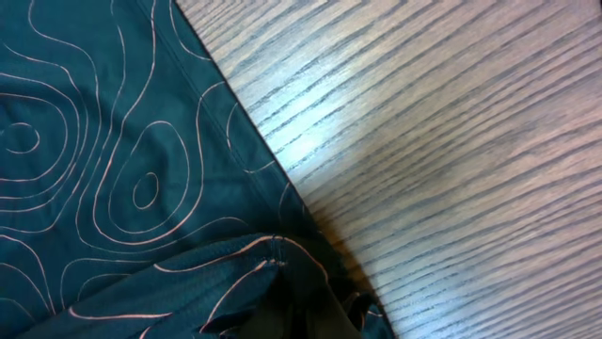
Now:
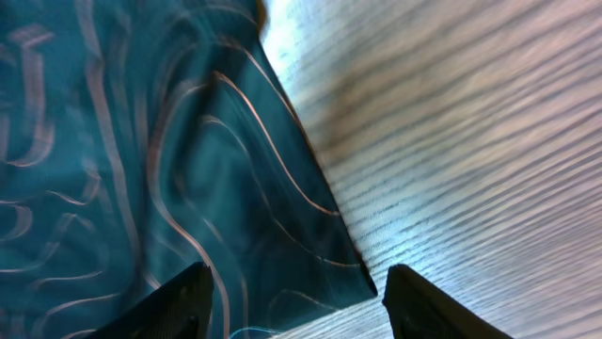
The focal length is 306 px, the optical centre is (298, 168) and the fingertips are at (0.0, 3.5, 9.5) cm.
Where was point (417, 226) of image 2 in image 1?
[449, 327]
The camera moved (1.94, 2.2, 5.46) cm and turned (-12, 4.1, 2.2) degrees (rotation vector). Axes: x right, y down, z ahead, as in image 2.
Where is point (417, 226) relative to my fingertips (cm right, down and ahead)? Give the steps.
Same point in image 1: (449, 327)
Lens distortion: small, but the parallax is too slight for a reliable depth
Estimated depth: about 14.2 cm
Right of the camera = (x - centre x) * depth / focal length = (417 - 298) * 14.2 / 306 = 5.5 cm
Down from the camera = (y - centre y) * depth / focal length = (226 - 168) * 14.2 / 306 = 2.7 cm
From the fingertips = (right, down, depth) - fingertips = (5.5, 2.7, 14.2) - (0.0, 3.5, 9.5) = (5.5, -0.8, 4.7) cm
Between the fingers? no
